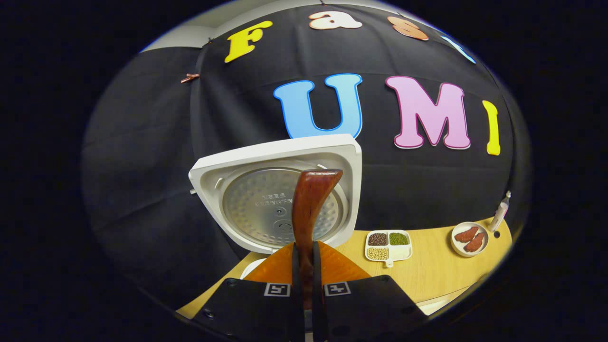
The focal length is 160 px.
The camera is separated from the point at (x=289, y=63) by 41.5 centimeters.
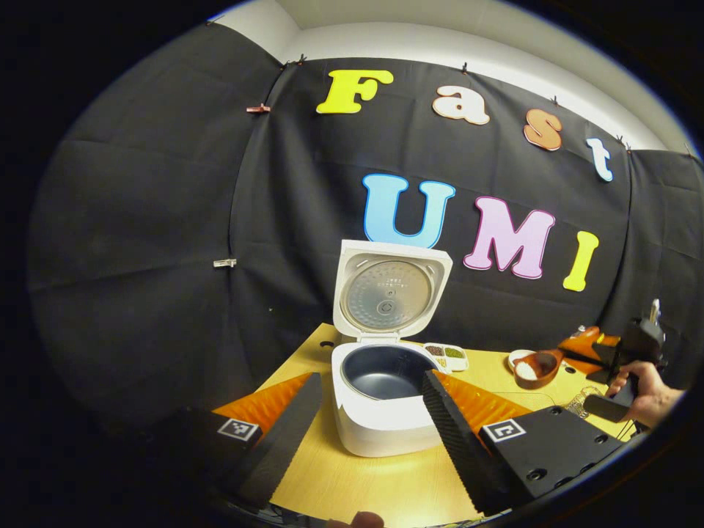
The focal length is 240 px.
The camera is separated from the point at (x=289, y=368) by 57.7 centimeters.
